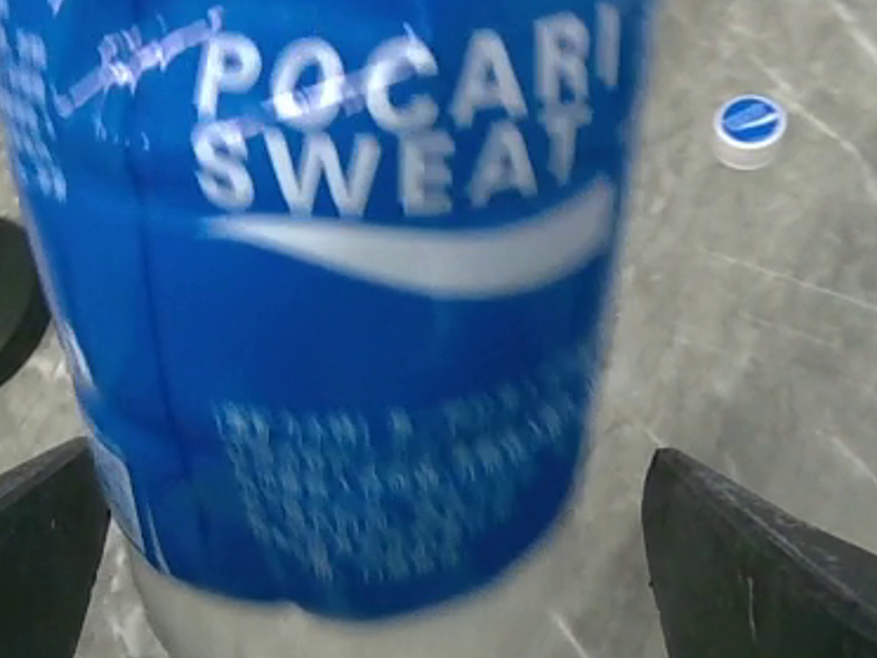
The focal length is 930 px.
To wedge a folded napkin into the gap between the white cap near [753, 119] and the bottle near [317, 31], which side of the white cap near [753, 119] should it go against, from the camera's view: right or left? Left.
After a 90-degree clockwise rotation of the image, is the bottle near [317, 31] positioned below or above the white cap near [753, 119]? Above.
Which would a lidar pulse from the camera bounce back from later: the bottle near [317, 31] or the white cap near [753, 119]? The white cap.
